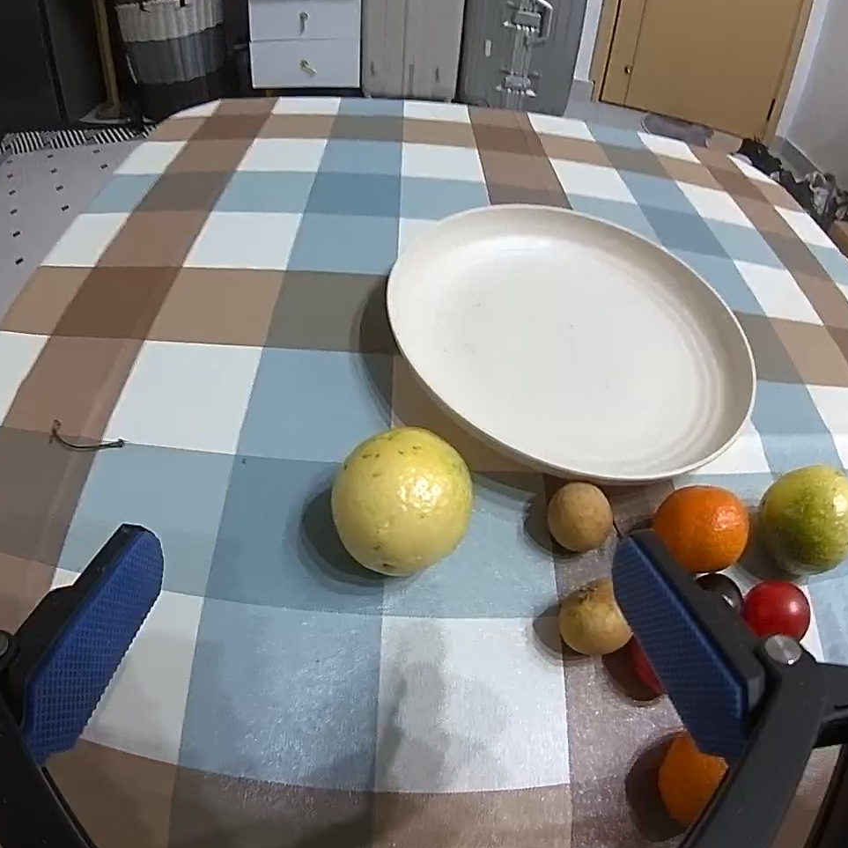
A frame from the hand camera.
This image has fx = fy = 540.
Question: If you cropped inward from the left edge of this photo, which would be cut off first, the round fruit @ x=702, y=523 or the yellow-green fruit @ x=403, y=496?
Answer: the yellow-green fruit

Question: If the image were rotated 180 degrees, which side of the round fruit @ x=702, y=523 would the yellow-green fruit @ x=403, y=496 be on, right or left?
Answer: right

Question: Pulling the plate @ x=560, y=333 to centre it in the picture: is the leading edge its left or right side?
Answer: left

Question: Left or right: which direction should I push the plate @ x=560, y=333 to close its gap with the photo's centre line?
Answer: left

